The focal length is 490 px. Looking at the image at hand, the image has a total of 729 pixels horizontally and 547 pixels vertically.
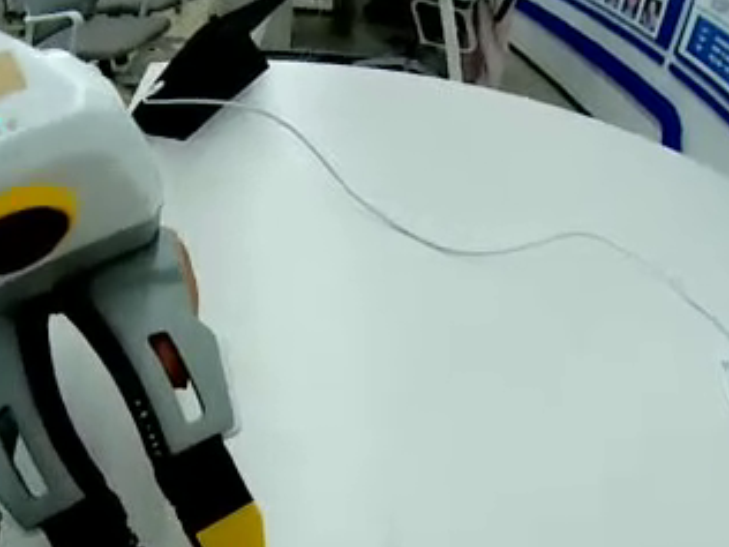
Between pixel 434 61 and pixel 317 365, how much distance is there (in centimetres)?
227.3

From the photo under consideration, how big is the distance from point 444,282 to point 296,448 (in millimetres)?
172

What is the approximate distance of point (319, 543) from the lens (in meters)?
0.208

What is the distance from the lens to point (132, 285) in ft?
0.409

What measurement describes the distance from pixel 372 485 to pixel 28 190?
219 mm

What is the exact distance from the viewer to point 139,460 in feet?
0.707

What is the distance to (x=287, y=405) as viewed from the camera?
0.851 ft

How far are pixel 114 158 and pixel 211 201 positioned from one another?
12.01 inches

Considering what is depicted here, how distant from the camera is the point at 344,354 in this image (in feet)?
0.961

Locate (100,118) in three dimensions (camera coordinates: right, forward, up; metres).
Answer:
(-0.044, 0.073, 0.029)

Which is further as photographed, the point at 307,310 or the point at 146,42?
the point at 146,42

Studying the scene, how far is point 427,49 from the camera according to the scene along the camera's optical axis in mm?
2228

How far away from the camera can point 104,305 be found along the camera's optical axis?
120 millimetres

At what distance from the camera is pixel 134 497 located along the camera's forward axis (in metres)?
0.201

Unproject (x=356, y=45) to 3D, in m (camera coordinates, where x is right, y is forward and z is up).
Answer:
(0.025, 2.765, 1.402)

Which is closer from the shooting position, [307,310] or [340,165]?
[307,310]

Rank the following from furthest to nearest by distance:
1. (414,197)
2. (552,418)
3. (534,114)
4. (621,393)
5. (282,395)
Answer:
1. (534,114)
2. (414,197)
3. (621,393)
4. (552,418)
5. (282,395)

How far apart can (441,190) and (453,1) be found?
6.503 ft

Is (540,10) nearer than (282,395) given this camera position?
No

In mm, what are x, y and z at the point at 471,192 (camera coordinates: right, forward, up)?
(104, 457, 79)

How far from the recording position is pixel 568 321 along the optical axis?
1.191 feet

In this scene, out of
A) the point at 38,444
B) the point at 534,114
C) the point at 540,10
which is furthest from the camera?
the point at 540,10

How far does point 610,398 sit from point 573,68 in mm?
3382
